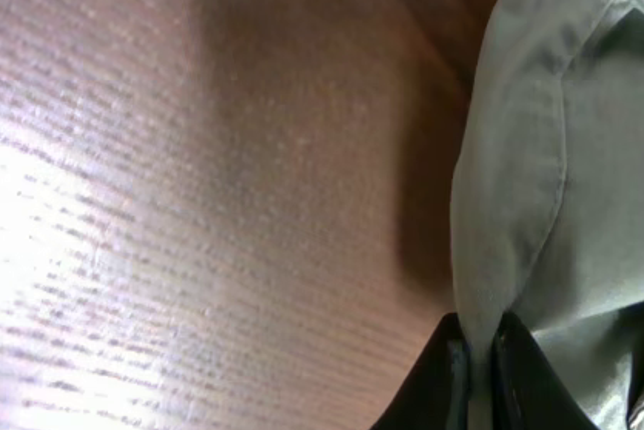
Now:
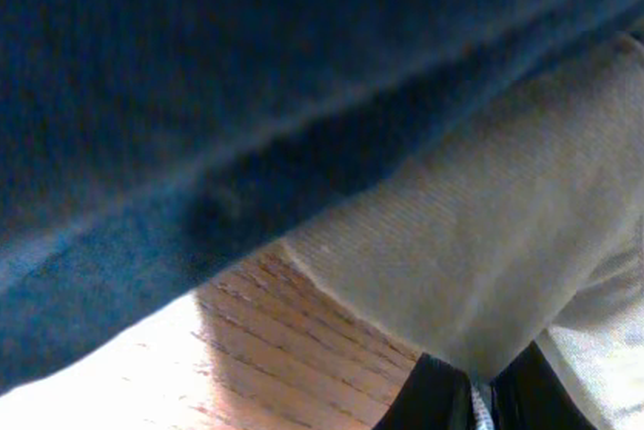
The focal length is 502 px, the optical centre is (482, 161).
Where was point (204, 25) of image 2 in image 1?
out of view
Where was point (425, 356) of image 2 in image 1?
on the gripper
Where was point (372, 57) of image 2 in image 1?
out of view
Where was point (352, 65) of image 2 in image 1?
out of view
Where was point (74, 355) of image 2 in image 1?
out of view
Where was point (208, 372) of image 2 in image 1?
out of view
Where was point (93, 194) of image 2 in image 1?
out of view
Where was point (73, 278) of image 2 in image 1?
out of view
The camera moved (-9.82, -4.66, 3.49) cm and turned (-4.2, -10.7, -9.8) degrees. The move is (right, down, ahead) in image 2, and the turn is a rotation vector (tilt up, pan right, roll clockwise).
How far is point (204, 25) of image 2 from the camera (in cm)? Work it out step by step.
Match in image 1: out of view, so can't triangulate
Depth ≈ 6.4 cm
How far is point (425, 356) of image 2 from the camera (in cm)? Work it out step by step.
Match in image 1: it moves with the camera, so can't triangulate
Depth ≈ 7.3 cm
